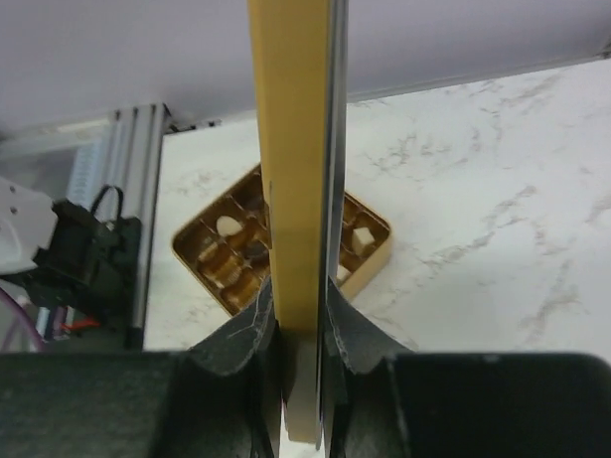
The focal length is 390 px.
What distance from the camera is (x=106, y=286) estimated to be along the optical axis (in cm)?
42.5

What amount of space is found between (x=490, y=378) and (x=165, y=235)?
1.658 ft

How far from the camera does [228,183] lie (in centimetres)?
52.7

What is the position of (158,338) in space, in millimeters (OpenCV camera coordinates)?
(-165, 122, 433)

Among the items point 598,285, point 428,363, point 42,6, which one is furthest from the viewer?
point 42,6

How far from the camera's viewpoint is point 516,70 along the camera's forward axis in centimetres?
57.7

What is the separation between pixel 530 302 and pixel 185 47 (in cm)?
54.0

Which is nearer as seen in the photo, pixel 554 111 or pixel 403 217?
pixel 403 217

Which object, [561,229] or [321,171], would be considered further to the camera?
[561,229]

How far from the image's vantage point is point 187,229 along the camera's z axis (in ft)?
1.420

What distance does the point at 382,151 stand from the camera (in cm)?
51.8

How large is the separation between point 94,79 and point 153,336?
39.3 centimetres

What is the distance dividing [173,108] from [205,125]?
0.226 feet

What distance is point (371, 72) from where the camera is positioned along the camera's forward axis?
0.595m

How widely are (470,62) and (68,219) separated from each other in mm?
581

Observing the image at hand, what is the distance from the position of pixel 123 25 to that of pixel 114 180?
206mm

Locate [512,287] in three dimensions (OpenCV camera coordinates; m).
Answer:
(0.220, 0.062, 0.410)

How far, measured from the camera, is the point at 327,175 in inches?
2.80

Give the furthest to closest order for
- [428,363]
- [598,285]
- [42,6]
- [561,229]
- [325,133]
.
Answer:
1. [42,6]
2. [561,229]
3. [598,285]
4. [325,133]
5. [428,363]

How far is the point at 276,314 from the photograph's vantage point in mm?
98

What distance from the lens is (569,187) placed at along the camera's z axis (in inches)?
18.04

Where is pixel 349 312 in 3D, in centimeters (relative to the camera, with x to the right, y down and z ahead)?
(1.2, 2.2, 10.3)

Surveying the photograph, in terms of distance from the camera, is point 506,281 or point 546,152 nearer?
point 506,281
